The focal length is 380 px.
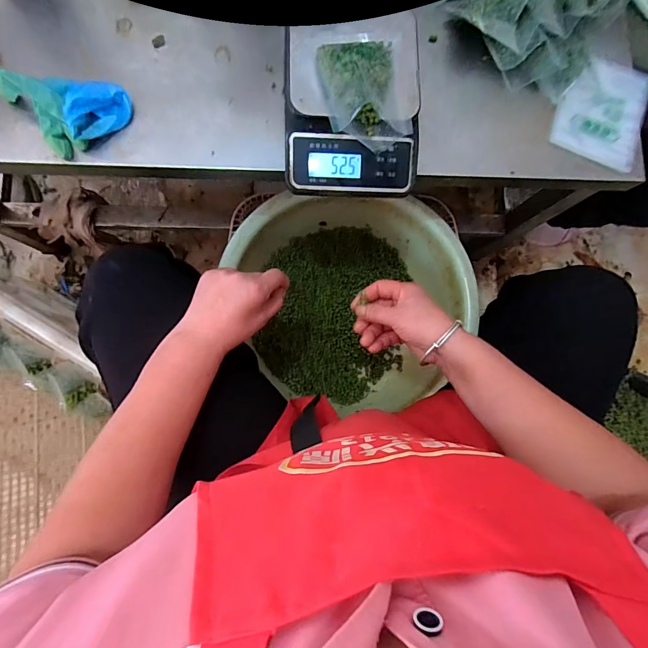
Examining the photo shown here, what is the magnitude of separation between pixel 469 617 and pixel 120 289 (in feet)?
1.294

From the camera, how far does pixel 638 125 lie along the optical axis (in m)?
0.490

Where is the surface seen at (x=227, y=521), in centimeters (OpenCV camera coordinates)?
(-5.1, 10.6, 20.4)

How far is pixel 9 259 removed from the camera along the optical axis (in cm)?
85.0

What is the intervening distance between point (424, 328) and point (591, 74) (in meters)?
0.405

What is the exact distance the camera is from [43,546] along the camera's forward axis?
264 mm

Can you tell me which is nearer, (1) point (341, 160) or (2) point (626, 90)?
(1) point (341, 160)

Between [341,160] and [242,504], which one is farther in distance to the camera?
[341,160]

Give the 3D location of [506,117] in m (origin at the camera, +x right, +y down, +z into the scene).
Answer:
(0.234, -0.263, 0.487)

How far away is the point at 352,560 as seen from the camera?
0.577ft

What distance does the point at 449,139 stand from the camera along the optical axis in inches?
18.82

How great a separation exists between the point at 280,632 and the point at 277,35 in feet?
1.900

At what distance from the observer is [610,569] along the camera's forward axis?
0.161m

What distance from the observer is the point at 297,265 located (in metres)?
0.661

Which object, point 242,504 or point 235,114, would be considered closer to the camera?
point 242,504

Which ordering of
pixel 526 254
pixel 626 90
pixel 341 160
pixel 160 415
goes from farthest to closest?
pixel 526 254
pixel 626 90
pixel 341 160
pixel 160 415

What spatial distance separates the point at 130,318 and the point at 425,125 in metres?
0.421

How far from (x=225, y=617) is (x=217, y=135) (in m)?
0.466

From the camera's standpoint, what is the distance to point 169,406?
0.338m

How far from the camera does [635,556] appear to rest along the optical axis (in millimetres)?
169

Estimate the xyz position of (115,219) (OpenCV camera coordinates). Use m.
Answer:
(-0.366, -0.184, 0.669)

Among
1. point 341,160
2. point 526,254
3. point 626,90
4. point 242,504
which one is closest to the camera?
point 242,504

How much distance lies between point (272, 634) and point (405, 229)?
57.8 cm
